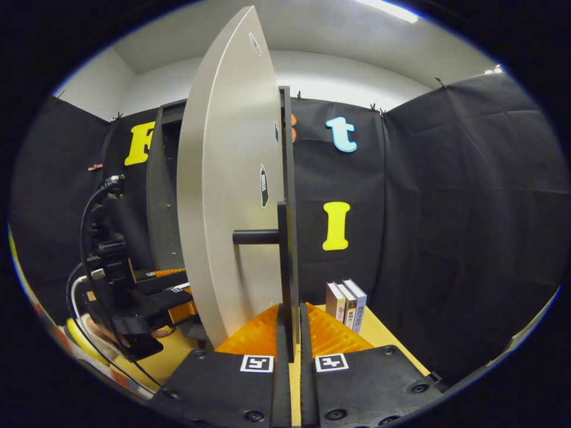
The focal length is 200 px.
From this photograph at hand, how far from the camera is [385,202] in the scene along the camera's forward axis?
3.365 feet

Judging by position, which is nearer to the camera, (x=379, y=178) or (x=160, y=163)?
(x=160, y=163)

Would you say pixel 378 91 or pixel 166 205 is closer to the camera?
pixel 166 205

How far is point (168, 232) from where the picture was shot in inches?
17.96

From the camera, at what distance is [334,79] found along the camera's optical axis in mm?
1066

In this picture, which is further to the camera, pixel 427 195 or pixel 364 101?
pixel 364 101

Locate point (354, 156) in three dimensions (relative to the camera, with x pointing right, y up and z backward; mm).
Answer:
(401, 381, -1011)

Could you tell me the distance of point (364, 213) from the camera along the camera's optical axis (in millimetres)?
1006

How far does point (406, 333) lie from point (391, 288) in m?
0.350

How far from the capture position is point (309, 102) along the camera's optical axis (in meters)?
0.991

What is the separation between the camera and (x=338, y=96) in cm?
105.1

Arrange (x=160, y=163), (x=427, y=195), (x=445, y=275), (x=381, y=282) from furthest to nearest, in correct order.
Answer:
(x=381, y=282) → (x=427, y=195) → (x=445, y=275) → (x=160, y=163)

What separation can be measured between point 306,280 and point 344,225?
15.55 inches

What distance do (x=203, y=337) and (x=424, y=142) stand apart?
133.8 centimetres

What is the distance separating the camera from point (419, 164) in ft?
2.591

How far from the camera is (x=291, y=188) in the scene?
0.394 m

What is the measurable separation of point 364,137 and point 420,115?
1.325 feet

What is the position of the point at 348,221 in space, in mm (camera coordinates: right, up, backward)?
(341, -45, -994)

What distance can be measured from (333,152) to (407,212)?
55.6 cm

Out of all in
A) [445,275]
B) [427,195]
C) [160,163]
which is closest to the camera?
[160,163]

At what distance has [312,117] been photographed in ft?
3.233

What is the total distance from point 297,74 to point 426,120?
0.946 meters

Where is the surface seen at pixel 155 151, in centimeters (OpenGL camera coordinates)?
(-34.5, 19.1, -39.4)
